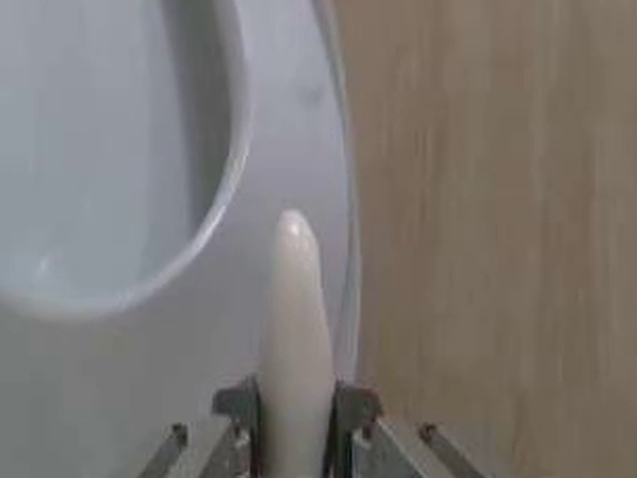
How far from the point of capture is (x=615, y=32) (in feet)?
2.092

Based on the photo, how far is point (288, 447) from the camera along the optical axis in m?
0.188

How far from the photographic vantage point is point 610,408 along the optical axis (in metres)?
0.606

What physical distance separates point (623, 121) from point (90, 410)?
0.523 meters

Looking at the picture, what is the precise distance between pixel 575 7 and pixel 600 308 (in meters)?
0.220

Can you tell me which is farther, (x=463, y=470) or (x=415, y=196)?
(x=415, y=196)

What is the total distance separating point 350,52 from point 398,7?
75 mm

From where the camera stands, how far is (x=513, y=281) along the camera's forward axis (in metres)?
0.674

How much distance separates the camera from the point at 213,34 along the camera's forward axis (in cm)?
38.9

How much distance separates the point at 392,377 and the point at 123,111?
0.446m

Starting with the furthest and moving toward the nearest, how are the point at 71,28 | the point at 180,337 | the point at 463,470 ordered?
the point at 71,28 > the point at 180,337 > the point at 463,470

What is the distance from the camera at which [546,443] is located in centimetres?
63.6

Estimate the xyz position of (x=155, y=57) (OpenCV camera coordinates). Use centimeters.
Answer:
(-10.1, -8.3, 39.9)

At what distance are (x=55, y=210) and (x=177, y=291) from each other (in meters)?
0.078

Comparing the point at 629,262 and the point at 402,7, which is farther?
the point at 402,7

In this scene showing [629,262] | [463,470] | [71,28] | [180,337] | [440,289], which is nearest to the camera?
[463,470]

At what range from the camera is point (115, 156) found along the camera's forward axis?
1.220 feet

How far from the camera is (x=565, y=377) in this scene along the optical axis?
63.2 cm

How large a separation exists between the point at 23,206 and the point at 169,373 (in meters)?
0.097

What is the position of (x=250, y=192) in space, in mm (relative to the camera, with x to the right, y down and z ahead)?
(-37, -19, 356)

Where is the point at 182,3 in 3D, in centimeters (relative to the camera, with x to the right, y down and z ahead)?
(-8.5, -10.9, 40.2)

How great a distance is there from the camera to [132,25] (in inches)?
15.61

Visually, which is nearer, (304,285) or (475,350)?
(304,285)
